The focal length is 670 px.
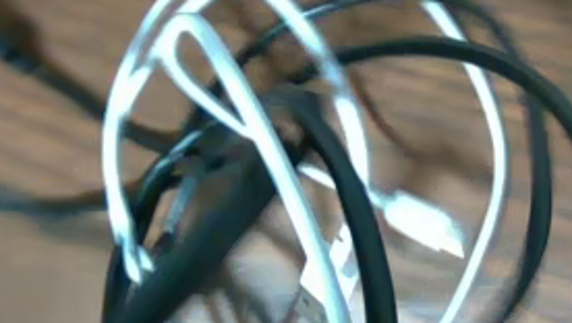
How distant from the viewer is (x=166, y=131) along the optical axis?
24.6 cm

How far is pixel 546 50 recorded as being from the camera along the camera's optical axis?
0.665 ft

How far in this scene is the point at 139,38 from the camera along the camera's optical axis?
24.9cm

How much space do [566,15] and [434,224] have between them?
76 mm

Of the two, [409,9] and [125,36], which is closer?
[409,9]

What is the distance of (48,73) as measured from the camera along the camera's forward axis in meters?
0.26

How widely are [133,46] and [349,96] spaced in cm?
8.1

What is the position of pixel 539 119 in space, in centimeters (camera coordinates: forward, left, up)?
(20.3, -7.9, 1.3)

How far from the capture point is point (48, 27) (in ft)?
0.86

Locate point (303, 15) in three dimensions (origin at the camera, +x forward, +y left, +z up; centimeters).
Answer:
(22.8, -0.7, 4.8)

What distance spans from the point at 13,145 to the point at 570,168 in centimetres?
20.2

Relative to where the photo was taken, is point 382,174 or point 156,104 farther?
point 156,104

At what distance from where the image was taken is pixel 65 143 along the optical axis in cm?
26.0

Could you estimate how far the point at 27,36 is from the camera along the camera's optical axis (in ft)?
0.87

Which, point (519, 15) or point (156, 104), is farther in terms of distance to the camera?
point (156, 104)

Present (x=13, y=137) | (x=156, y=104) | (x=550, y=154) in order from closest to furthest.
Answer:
(x=550, y=154) < (x=156, y=104) < (x=13, y=137)

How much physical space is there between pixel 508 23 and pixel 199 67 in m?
0.10

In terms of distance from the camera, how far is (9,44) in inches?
10.59

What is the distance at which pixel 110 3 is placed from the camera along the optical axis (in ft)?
0.83

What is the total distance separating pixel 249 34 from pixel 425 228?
0.09m

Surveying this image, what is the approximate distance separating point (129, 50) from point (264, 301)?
0.10 metres

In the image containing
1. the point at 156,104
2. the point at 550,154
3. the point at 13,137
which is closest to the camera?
the point at 550,154

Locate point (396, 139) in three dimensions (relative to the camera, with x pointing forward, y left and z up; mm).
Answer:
(218, -37, 7)
